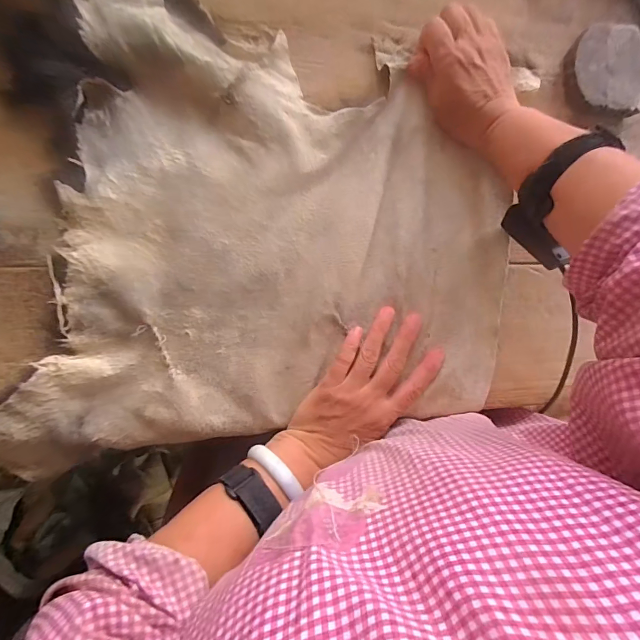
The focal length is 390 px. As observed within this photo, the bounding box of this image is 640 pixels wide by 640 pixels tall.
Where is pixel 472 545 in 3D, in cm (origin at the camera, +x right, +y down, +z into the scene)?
(7.0, 10.2, 17.8)

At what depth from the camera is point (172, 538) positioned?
0.291 meters

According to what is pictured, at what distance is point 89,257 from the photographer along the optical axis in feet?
1.144

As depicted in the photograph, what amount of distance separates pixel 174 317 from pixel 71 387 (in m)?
0.103

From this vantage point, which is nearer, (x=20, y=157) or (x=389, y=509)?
(x=389, y=509)

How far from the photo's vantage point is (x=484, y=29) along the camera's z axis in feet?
1.135

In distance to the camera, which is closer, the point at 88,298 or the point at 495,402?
the point at 88,298

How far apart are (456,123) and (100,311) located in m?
0.367

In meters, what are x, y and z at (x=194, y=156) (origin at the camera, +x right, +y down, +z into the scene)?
(-0.112, -0.148, 0.354)

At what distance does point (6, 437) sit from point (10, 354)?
0.230ft

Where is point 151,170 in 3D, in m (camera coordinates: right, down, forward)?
(-0.148, -0.133, 0.351)

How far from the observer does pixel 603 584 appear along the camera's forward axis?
147 mm

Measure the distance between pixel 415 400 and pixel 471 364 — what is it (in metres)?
0.073

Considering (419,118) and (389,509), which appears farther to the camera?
(419,118)

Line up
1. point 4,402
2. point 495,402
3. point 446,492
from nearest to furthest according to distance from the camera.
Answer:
point 446,492, point 4,402, point 495,402

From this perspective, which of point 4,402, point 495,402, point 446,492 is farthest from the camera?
point 495,402

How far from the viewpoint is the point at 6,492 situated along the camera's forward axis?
1.079 meters

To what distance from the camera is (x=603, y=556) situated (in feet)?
0.515

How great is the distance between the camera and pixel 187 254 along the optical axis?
35.5cm

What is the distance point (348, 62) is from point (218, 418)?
36.4cm

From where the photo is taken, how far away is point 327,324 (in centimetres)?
37.2

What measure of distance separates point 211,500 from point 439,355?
238 millimetres

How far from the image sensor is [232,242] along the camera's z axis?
0.357 meters
